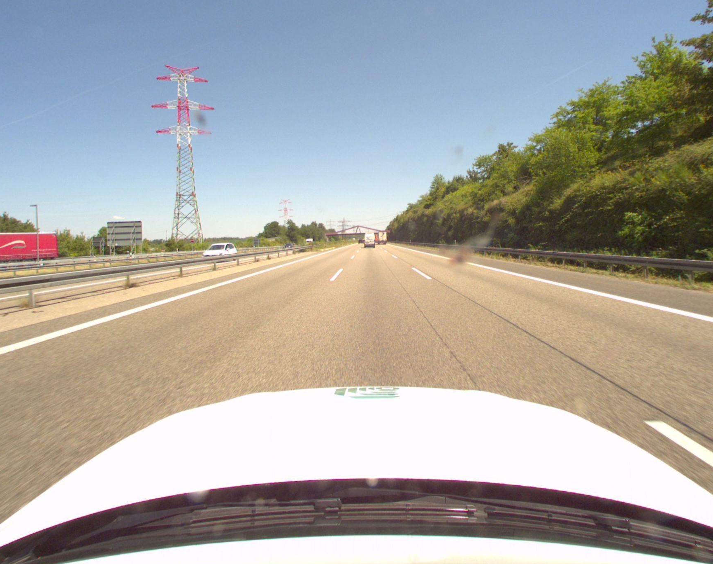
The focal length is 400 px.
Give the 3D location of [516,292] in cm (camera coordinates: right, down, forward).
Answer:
(438, 26, 1098)

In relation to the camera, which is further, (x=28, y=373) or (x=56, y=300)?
(x=56, y=300)

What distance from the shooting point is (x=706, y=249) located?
1348 cm

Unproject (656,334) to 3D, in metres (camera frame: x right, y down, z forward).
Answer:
(4.59, 0.77, 6.16)

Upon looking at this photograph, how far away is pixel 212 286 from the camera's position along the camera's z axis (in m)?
13.6

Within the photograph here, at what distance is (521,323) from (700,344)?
96.1 inches

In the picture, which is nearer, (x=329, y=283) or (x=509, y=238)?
(x=329, y=283)

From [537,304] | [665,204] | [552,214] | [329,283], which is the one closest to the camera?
[537,304]

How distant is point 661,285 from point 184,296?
557 inches

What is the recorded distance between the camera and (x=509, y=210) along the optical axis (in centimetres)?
3474

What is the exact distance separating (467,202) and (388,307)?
5307 cm

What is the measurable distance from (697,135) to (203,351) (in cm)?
2443

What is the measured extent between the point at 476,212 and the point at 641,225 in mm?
29482

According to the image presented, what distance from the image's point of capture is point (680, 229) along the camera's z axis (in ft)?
51.7

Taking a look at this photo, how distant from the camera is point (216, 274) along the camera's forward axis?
1914cm

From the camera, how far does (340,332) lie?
6685 millimetres

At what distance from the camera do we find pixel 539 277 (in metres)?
15.0

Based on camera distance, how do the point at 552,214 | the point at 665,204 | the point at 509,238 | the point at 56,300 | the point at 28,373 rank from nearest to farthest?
the point at 28,373
the point at 56,300
the point at 665,204
the point at 552,214
the point at 509,238

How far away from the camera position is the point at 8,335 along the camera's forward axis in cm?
685

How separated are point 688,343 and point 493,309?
347 centimetres

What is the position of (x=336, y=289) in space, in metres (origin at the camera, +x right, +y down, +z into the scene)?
(-0.61, 0.18, 12.64)

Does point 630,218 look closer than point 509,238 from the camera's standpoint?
Yes

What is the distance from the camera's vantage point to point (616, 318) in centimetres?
742
